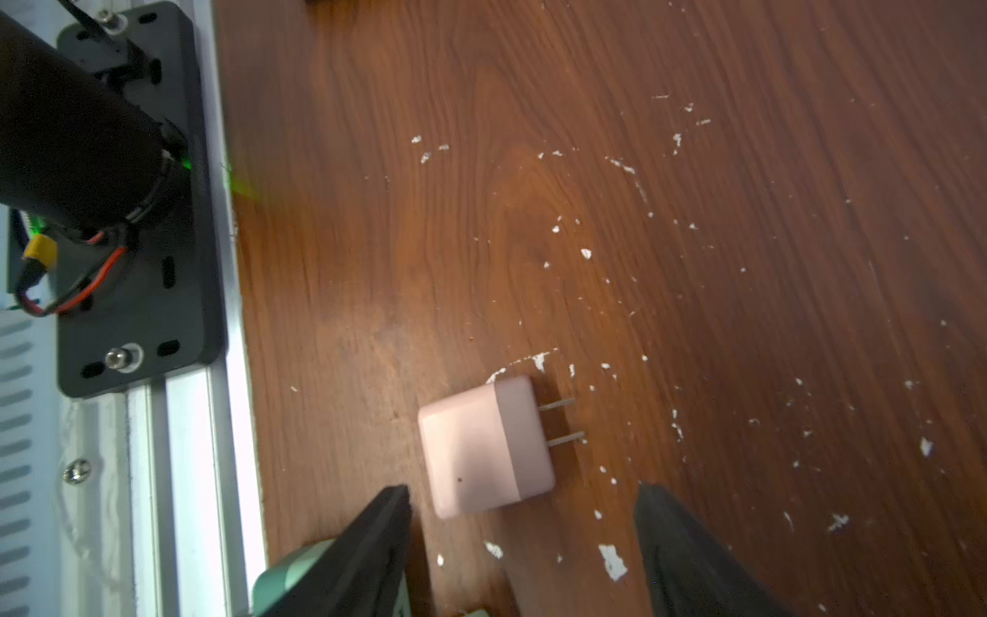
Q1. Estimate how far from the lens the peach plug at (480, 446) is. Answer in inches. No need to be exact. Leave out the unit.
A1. 5

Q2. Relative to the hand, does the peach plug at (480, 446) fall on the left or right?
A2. left

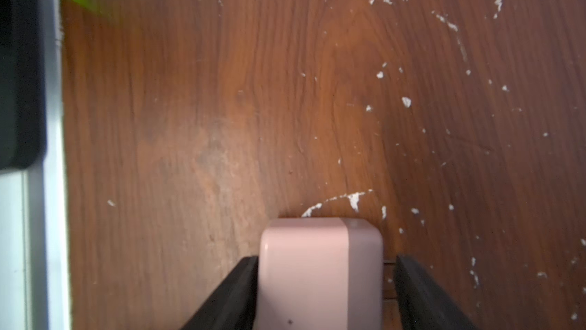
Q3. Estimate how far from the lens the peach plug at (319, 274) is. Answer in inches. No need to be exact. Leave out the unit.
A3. 3

